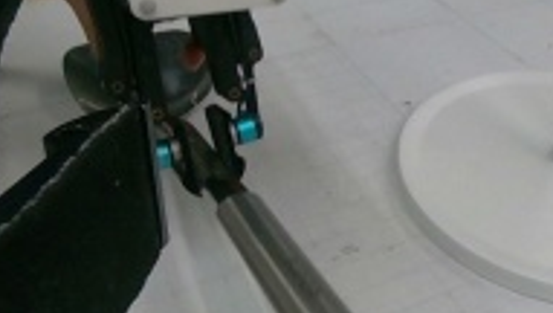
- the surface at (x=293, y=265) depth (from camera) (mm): 267
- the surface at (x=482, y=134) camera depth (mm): 386
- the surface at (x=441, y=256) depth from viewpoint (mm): 323
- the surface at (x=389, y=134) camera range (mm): 413
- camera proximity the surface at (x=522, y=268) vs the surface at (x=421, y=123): surface at (x=522, y=268)
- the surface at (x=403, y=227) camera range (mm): 344
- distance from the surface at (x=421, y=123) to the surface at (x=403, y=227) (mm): 86
